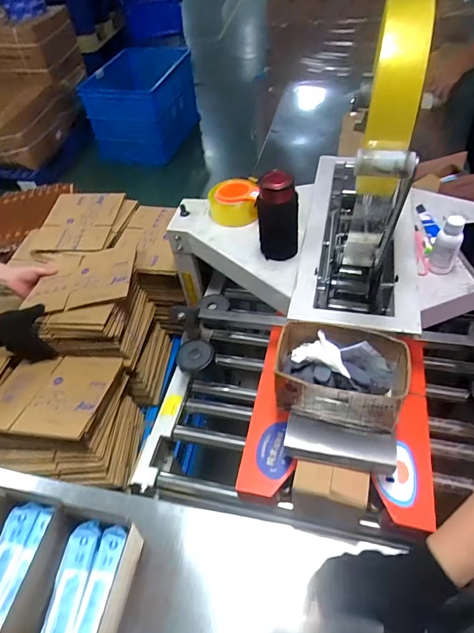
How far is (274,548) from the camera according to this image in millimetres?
685

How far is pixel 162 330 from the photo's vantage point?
1240 millimetres

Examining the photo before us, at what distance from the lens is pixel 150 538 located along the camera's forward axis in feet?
2.141

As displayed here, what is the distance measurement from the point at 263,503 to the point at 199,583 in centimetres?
16.1

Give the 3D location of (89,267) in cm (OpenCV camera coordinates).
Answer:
(-39.9, -13.2, 109.5)

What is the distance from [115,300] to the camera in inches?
38.47

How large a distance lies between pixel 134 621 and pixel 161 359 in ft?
2.231

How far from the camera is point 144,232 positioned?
1201 millimetres

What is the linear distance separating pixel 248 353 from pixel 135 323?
31.2cm

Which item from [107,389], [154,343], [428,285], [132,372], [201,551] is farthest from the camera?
[154,343]

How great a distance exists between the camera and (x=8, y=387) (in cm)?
92.7

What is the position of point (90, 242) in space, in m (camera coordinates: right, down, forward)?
(-0.447, -0.226, 1.235)

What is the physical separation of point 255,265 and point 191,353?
0.224 m

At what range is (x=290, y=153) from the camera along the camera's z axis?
69.92 inches

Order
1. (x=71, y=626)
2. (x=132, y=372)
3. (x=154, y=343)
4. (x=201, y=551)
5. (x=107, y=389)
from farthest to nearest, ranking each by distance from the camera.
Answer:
(x=154, y=343), (x=132, y=372), (x=107, y=389), (x=201, y=551), (x=71, y=626)

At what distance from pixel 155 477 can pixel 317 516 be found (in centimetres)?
30.2

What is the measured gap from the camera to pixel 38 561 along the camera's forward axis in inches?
22.42

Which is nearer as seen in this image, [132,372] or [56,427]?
[56,427]

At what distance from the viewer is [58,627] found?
0.507 m

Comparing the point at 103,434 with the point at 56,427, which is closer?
the point at 56,427

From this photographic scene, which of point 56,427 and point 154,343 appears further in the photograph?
point 154,343

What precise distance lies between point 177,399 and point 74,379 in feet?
0.856

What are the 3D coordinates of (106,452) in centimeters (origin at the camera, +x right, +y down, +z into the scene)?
(-28.8, 30.0, 89.3)
